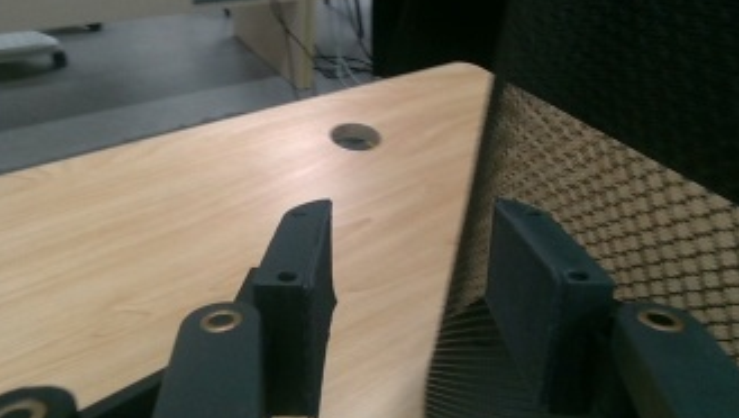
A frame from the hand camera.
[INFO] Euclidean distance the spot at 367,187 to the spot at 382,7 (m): 1.16
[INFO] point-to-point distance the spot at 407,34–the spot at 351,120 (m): 1.03
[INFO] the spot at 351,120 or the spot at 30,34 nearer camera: spot at 351,120
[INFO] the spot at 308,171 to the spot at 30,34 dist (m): 1.74
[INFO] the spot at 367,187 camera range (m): 0.42
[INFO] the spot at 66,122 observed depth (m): 1.47
